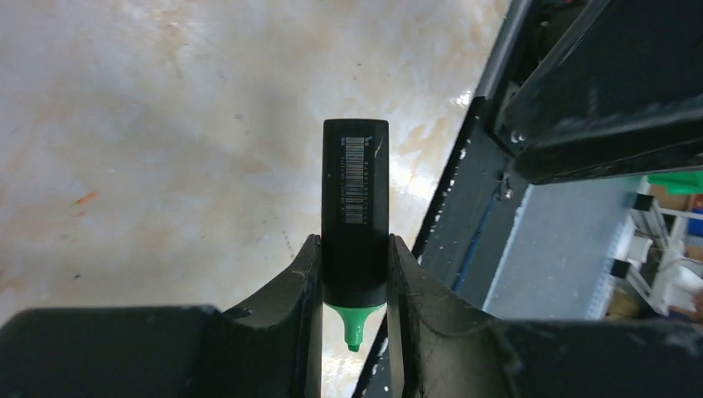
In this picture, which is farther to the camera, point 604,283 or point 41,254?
point 604,283

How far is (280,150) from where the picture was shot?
182 millimetres

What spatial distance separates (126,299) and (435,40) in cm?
22.8

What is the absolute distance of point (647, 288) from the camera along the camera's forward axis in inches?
28.85

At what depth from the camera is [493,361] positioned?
0.04m

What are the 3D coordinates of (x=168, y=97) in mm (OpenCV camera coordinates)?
(-77, -41, 145)

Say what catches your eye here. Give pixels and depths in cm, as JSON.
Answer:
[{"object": "thick black-barrelled marker", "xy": [355, 191], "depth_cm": 13.2}]

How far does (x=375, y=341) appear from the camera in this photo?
261mm

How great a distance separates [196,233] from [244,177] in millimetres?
34

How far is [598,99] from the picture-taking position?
80 mm

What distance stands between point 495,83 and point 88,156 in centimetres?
27.0

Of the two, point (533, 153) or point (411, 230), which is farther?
point (411, 230)

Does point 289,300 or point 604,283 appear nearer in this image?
point 289,300

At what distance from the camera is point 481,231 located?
31.5 centimetres

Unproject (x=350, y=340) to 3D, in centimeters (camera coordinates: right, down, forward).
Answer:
(-0.3, 6.0, 15.2)

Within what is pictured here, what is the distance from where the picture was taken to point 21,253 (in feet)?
0.41

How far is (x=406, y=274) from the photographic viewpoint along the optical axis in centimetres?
10.0

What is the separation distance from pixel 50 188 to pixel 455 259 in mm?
267
